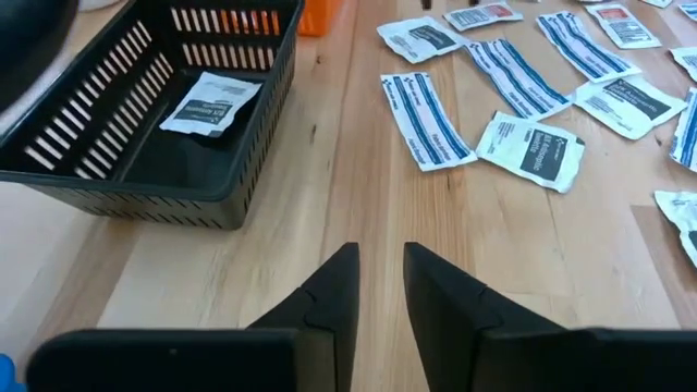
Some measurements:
Input: Is the distance from the camera to the spot at (612,236) smaller than the distance from the camera to the black plastic basket located at (130,186)? (yes/no)
Output: No.
Input: Between the spot at (167,27) and the spot at (100,172), which is nearer the lens?
Output: The spot at (100,172).
Input: please estimate depth for the spot at (75,25)
Round it.
Output: 31 cm.
Input: Depth ordering question: the spot at (411,82) in front of the spot at (540,302) relative to the camera? (yes/no)
Output: No.
Input: What's the range from the camera to the spot at (436,257)? Round it.
Output: 9 cm.
